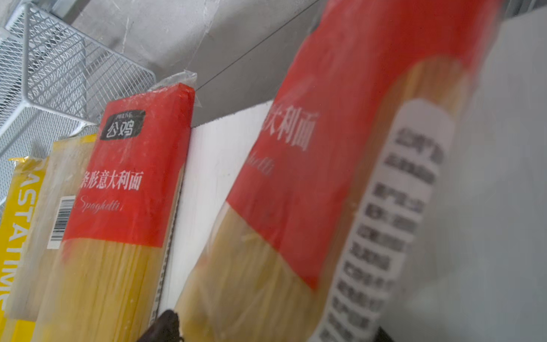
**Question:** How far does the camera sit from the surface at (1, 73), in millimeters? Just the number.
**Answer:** 270

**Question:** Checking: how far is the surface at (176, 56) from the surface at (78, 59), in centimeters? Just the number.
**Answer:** 11.9

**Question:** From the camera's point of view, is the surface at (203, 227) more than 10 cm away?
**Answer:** Yep.

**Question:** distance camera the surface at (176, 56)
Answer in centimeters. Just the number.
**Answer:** 34.0

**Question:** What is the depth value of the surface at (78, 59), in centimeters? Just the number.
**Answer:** 24.6

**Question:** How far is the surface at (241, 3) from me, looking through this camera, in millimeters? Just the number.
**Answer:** 300

